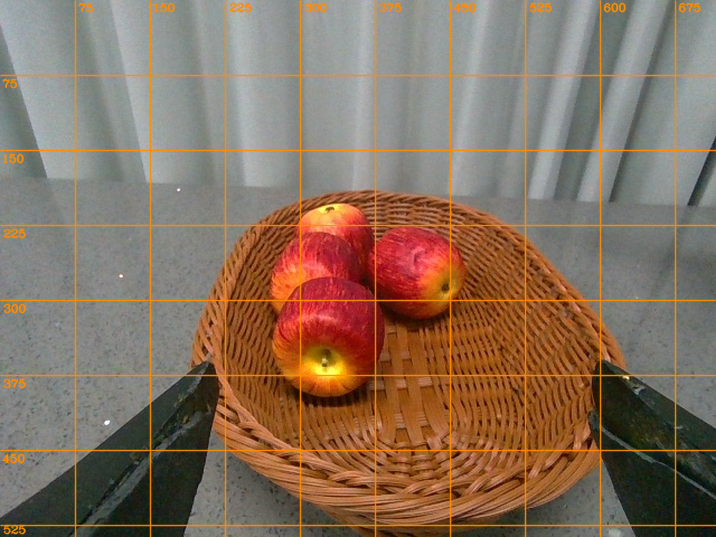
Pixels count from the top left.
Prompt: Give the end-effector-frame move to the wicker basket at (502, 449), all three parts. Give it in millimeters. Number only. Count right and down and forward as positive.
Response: 72, 137, 87

